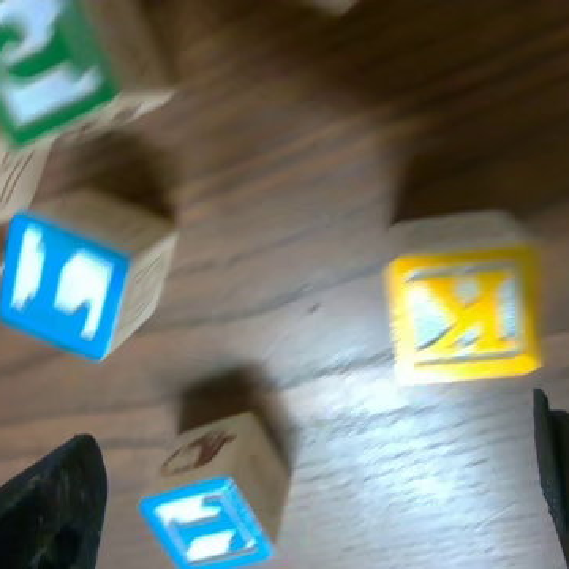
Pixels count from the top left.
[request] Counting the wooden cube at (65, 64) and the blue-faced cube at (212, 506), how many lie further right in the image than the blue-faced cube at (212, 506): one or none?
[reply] none
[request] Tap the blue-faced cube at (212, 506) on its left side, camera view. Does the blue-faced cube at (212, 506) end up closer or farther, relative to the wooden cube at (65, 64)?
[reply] farther
